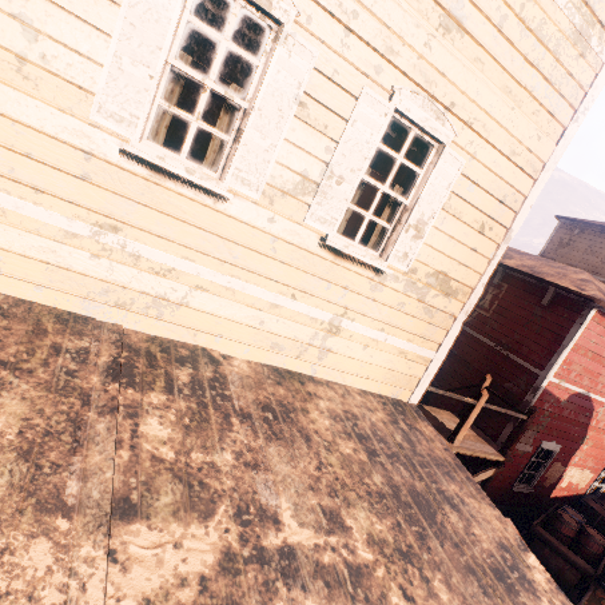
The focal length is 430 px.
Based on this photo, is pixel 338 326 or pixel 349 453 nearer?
pixel 349 453

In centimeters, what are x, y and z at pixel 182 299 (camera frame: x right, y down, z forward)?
(-120, 0, 437)

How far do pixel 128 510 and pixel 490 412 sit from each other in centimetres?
1078

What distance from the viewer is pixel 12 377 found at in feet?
9.84

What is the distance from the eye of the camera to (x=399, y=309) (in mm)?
5363

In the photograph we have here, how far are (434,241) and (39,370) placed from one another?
424 cm

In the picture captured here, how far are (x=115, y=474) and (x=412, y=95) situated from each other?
426cm

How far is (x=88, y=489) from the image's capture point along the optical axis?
247 centimetres

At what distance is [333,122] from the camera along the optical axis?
14.2ft

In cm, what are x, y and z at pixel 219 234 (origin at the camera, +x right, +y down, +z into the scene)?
(-79, -63, 429)

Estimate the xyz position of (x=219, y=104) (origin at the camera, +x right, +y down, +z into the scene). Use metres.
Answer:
(-2.01, -4.80, 11.27)

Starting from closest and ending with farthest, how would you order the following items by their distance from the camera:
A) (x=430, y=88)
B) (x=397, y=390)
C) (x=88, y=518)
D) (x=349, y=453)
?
1. (x=88, y=518)
2. (x=349, y=453)
3. (x=430, y=88)
4. (x=397, y=390)

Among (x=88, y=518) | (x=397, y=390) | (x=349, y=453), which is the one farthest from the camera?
(x=397, y=390)

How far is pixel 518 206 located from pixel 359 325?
2.53 meters

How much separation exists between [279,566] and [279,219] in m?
3.14

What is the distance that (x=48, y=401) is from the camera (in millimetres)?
2948

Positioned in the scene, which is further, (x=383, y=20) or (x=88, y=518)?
(x=383, y=20)

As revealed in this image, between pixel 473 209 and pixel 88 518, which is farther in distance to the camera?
pixel 473 209

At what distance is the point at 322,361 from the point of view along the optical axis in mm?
5232

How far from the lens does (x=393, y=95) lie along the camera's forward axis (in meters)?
4.37

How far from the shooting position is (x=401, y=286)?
525 cm

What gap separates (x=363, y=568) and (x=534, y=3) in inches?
220

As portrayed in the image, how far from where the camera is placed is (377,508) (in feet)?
11.5
